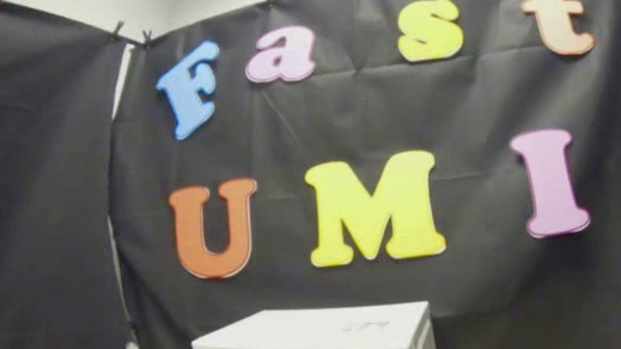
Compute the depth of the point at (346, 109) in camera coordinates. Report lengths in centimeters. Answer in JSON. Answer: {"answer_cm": 105.4}
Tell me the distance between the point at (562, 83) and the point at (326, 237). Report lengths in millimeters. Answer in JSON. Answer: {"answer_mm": 789}
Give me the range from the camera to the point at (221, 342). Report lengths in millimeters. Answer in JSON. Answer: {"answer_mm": 643}
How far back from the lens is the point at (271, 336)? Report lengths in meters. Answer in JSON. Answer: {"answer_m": 0.652}
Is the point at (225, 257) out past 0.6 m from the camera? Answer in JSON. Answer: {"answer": true}
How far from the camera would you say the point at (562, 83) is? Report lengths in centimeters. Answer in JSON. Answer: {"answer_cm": 82.4}
